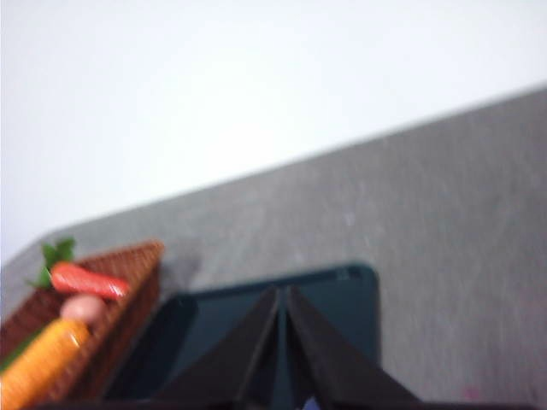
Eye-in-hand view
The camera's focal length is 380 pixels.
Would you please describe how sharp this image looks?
Soft and rather blurry
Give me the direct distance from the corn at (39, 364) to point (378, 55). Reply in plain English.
Approximately 25.5 inches.
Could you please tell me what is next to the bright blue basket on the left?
The basket on the left is actually brown, and a dark tray is next to it.
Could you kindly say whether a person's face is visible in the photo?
No, there isn't one.
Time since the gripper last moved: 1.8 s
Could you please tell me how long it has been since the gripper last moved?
It has been 1.8 s since the gripper last moved.
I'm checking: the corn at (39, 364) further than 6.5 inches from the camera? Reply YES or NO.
YES
